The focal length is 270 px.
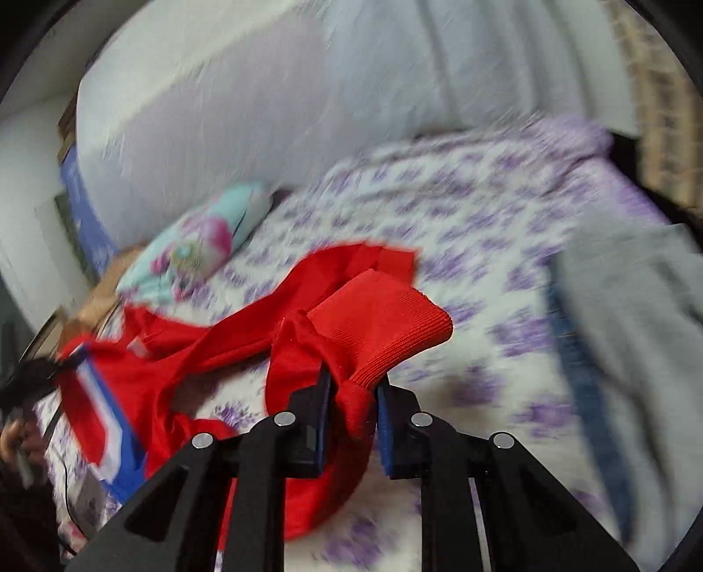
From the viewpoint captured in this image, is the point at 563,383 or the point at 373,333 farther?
the point at 563,383

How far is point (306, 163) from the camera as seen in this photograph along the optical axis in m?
0.724

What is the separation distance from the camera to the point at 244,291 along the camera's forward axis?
0.482 m

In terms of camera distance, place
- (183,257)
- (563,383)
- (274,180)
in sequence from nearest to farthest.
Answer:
(563,383)
(183,257)
(274,180)

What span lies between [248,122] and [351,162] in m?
0.357

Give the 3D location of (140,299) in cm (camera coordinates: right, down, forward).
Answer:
(-58.6, 0.1, 58.5)

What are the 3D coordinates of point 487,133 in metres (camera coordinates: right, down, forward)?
(0.328, -0.401, 0.504)

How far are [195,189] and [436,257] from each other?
2.844 feet

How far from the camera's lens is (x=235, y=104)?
1.997 feet

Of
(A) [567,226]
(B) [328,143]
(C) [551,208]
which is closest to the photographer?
(A) [567,226]

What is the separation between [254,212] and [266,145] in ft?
0.714

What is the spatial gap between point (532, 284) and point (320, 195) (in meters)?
0.568

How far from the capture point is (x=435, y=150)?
0.552 meters

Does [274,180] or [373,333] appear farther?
[274,180]

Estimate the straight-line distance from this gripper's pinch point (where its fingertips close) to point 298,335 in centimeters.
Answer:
3.4

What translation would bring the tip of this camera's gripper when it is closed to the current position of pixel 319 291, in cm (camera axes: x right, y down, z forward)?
(-3.9, -4.6, 18.0)

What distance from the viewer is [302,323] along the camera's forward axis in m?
0.136

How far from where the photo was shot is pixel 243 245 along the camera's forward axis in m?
0.676

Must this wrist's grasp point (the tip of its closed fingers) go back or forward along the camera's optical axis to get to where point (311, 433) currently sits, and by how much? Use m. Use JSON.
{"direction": "back", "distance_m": 0.054}

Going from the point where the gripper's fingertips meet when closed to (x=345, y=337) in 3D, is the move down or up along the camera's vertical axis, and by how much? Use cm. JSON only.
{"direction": "up", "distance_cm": 2.0}

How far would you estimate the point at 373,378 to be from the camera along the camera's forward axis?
0.099 meters

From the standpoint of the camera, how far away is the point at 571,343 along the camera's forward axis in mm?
180

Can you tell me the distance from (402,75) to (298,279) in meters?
0.578

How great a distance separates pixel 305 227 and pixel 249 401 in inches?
18.05

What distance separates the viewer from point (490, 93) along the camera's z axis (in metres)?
0.466

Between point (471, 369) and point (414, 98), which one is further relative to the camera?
point (414, 98)

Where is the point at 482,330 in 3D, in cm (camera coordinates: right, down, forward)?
(13.7, 3.2, 26.0)
